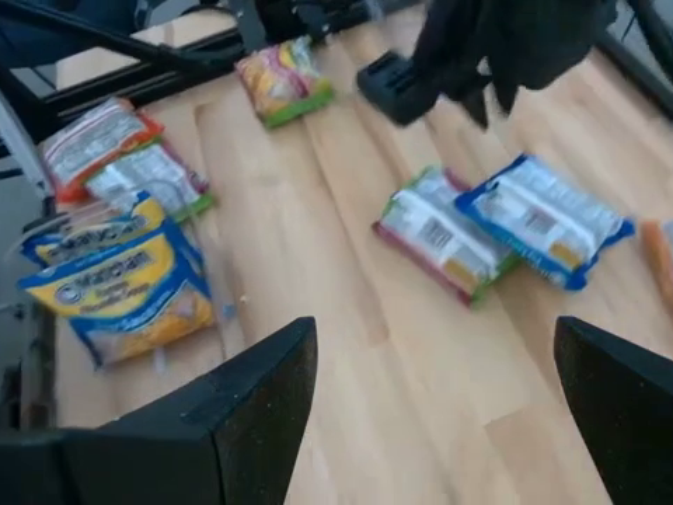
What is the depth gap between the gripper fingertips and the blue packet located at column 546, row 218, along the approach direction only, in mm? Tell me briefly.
Around 319 millimetres to go.
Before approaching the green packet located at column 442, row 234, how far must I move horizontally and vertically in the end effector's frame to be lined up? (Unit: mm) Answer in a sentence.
The gripper should go 32 millimetres right and 83 millimetres down.
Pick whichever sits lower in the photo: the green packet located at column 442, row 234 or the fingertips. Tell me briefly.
In the photo, the fingertips appear lower than the green packet located at column 442, row 234.
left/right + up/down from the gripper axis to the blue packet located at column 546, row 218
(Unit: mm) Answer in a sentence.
To center the blue packet located at column 546, row 218 on the tool axis, the gripper moves 129 millimetres right and 62 millimetres down.
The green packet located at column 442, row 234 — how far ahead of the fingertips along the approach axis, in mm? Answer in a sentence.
I'd say 332 millimetres.
